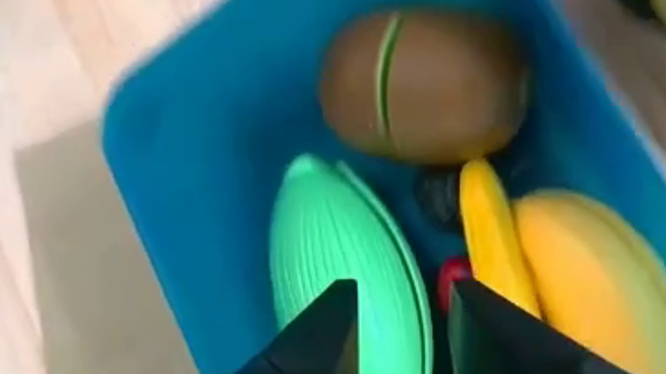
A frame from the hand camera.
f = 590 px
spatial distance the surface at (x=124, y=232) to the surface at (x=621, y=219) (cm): 20
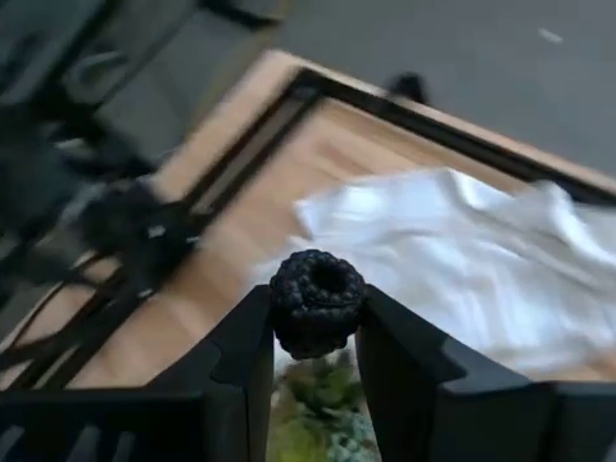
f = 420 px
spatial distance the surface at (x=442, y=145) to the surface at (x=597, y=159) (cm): 109
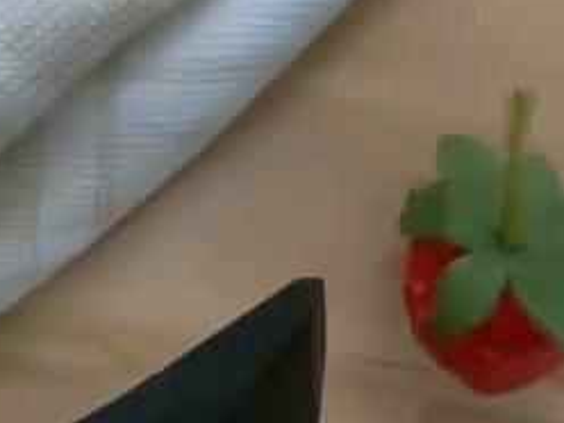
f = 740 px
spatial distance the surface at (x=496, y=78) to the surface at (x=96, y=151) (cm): 7
